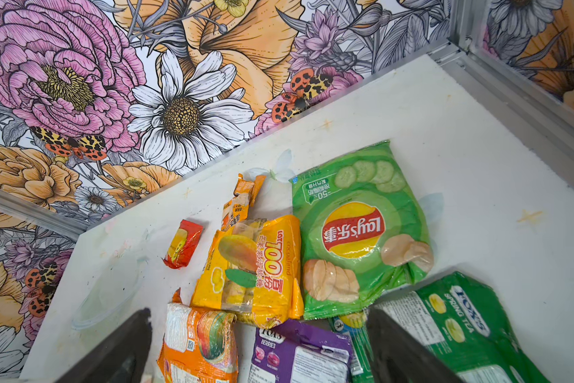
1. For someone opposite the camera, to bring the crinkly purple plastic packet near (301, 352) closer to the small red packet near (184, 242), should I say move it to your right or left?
Right
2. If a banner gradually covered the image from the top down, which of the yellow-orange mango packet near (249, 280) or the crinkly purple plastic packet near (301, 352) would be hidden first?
The yellow-orange mango packet
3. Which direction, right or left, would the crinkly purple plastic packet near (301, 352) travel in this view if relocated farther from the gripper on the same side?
Right
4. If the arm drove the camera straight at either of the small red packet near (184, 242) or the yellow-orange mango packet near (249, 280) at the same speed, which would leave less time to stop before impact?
The yellow-orange mango packet
